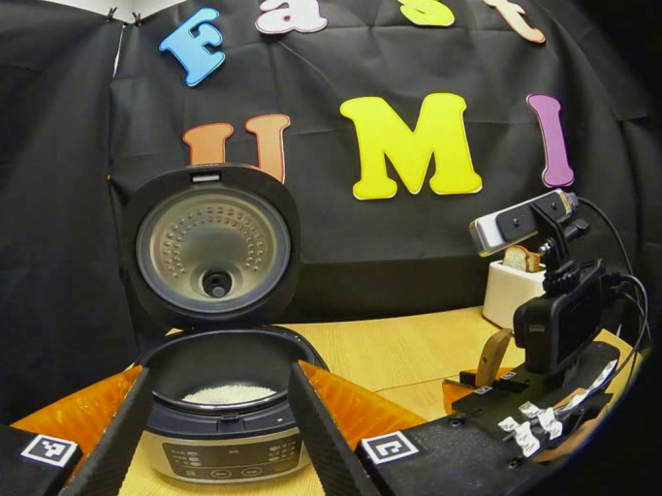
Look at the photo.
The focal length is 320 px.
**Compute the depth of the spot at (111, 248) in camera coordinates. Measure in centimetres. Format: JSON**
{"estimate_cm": 75.8}

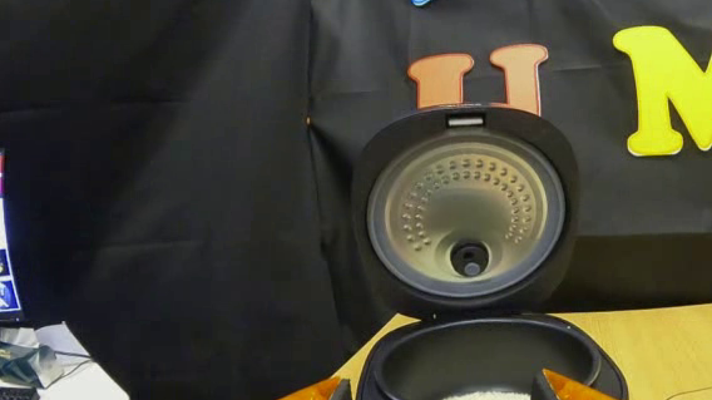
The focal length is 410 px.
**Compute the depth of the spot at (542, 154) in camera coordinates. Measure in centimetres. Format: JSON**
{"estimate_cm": 31.4}

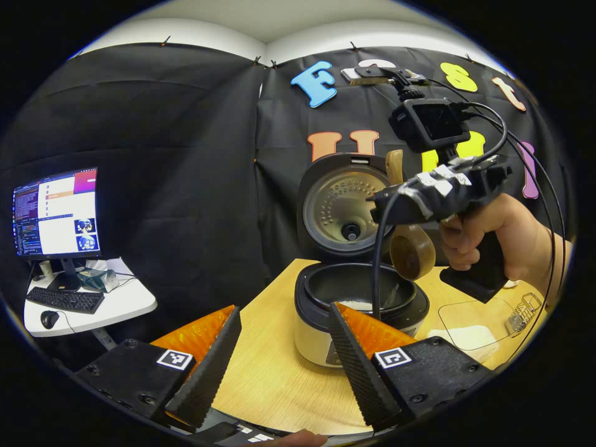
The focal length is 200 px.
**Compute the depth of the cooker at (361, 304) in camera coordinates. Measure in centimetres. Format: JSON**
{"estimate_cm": 37.0}

